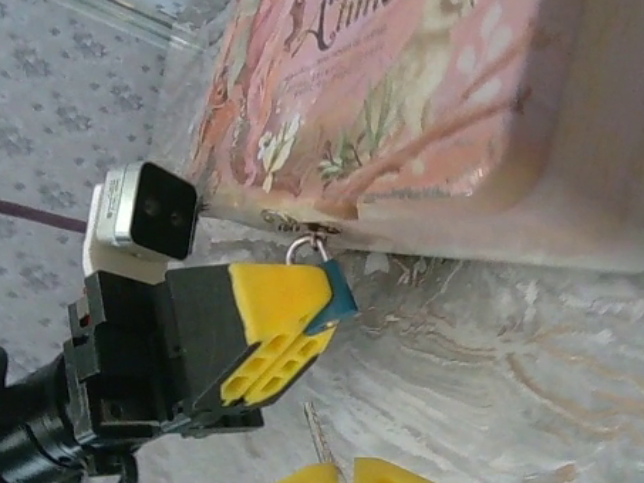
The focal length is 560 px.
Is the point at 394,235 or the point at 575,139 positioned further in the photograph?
the point at 394,235

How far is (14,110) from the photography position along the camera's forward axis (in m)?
0.773

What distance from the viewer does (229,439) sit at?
41.0cm

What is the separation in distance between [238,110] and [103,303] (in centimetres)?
12.2

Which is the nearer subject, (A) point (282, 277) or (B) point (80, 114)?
(A) point (282, 277)

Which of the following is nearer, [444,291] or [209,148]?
[444,291]

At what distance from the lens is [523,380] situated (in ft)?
0.710

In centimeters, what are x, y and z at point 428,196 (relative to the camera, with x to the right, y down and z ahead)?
(2.7, -1.1, 14.0)

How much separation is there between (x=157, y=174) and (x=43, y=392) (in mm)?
114

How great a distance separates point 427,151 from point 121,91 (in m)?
0.813

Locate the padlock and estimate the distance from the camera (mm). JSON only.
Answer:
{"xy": [339, 297], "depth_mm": 225}

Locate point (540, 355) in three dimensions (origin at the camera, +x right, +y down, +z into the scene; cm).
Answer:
(8.6, 4.5, 21.3)

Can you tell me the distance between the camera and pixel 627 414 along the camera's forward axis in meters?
0.180

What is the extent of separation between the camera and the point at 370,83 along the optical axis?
181 millimetres

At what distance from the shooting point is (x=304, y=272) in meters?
0.226

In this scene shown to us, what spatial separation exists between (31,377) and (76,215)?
1.911ft

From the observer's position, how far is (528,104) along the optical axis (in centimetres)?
12.2

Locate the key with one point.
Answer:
[320, 438]

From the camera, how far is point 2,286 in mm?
733
